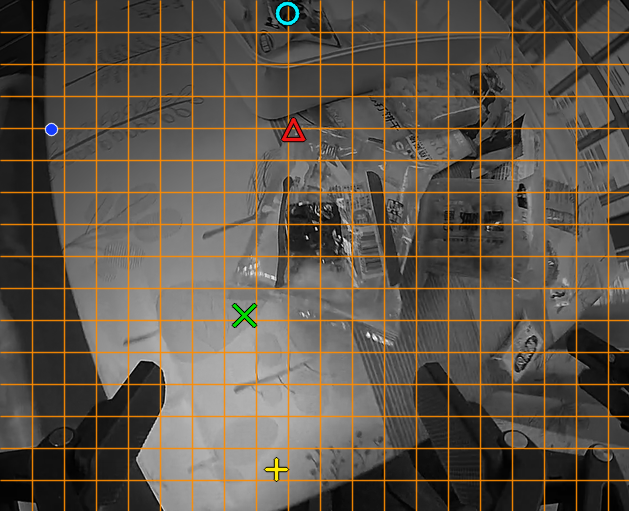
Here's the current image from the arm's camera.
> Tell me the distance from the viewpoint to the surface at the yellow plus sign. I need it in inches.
9.3 inches.
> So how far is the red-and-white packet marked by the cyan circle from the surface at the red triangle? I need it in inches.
4.8 inches.
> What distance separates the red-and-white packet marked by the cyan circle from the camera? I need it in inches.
10.7 inches.
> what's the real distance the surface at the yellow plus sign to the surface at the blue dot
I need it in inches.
14.6 inches.
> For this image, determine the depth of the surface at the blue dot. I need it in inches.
9.7 inches.
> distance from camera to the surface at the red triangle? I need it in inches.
11.2 inches.
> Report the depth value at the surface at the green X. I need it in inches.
10.1 inches.
